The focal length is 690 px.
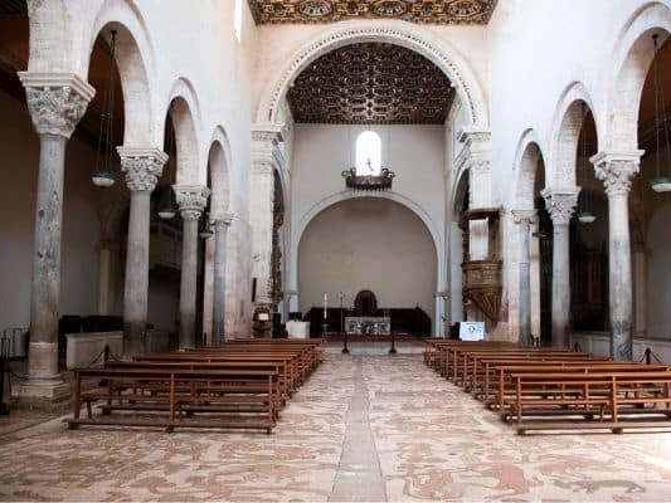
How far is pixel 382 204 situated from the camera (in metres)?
34.6

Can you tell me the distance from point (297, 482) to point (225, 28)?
15336 mm

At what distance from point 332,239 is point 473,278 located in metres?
14.5

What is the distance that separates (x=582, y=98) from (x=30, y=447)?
12282 millimetres

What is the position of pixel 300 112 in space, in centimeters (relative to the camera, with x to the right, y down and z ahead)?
(-157, -622, 3100)

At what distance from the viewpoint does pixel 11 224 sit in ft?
58.8

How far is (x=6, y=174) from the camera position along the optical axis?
58.1ft

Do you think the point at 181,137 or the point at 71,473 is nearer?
the point at 71,473

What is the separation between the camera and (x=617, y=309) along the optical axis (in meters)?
12.7

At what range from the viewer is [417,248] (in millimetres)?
34628

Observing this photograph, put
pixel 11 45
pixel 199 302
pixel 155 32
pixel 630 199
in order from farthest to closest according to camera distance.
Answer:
pixel 199 302
pixel 630 199
pixel 11 45
pixel 155 32

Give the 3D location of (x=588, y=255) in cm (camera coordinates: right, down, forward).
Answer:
(933, 16, 2539)

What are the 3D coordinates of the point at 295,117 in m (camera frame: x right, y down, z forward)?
(-1.83, -6.09, 31.52)

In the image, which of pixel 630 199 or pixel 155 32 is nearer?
pixel 155 32

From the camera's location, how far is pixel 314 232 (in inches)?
1366

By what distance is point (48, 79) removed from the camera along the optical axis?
29.8ft

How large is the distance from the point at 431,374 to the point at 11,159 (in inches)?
468

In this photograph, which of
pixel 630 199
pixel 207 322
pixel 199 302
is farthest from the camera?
pixel 199 302

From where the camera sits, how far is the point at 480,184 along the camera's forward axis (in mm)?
22570

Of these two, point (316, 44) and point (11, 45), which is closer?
point (11, 45)

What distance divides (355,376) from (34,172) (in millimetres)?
10649

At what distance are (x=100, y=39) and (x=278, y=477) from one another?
37.6 feet

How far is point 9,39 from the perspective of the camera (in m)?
15.1
